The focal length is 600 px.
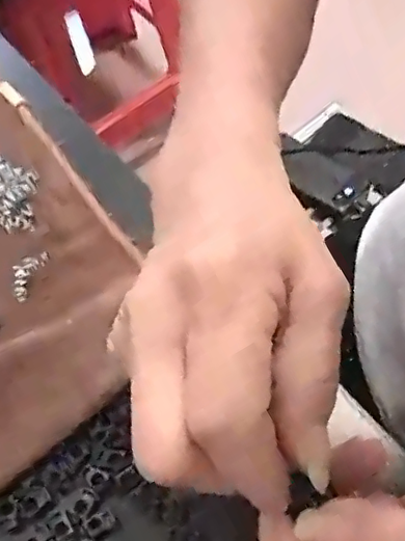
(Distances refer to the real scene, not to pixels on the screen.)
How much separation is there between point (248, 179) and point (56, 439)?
13.8 centimetres

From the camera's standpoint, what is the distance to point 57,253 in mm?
318

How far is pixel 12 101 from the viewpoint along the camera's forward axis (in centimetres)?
37.7

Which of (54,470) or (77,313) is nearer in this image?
(54,470)

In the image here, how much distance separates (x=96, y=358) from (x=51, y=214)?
9.2 cm

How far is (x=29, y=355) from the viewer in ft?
0.94

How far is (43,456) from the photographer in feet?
0.84

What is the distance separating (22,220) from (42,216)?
1.1 centimetres

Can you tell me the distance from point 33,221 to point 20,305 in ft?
0.16

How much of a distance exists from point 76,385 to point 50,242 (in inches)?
3.39

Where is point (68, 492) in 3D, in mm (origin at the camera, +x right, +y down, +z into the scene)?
(-59, 96, 250)

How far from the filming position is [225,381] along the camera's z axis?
0.16 m

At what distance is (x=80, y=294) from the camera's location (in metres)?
0.30

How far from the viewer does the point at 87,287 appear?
30.4 centimetres

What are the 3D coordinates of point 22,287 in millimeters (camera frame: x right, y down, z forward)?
(-91, 9, 307)

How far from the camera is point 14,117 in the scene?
36.8 centimetres

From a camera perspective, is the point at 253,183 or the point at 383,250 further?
the point at 383,250

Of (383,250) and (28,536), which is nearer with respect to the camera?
(28,536)

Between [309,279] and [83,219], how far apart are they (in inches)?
6.70

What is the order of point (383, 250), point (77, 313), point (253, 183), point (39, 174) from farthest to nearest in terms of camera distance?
point (383, 250)
point (39, 174)
point (77, 313)
point (253, 183)

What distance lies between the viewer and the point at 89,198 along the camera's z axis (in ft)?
1.10

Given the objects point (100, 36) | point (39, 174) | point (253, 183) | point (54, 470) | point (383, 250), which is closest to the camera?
point (253, 183)

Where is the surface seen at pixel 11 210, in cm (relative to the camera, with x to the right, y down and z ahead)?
(-10.1, -3.0, 33.2)
